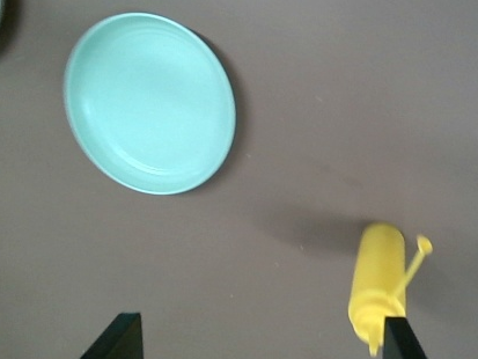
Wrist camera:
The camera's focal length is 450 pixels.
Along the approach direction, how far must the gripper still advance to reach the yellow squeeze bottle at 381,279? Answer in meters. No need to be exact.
0.23
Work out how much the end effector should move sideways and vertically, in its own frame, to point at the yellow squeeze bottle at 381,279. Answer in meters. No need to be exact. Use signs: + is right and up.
[0.09, -0.07]
